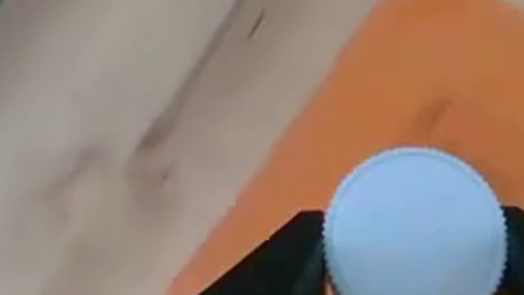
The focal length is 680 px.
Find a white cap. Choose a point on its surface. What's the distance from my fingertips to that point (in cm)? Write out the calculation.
Where the fingertips would meet: at (406, 240), depth ~ 11.0 cm
White cap: at (413, 222), depth ~ 9.3 cm
Ahead = object depth - fingertip depth = 9.3 - 11.0 = -1.7 cm
Right of the fingertips ~ 0.0 cm
Down from the fingertips ~ -0.5 cm
Distance = sqrt(ahead**2 + right**2 + down**2) = sqrt((-1.7)**2 + 0.0**2 + (-0.5)**2) = 1.8 cm
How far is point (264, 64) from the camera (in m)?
0.262
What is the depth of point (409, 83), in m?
0.239
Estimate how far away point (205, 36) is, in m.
0.270
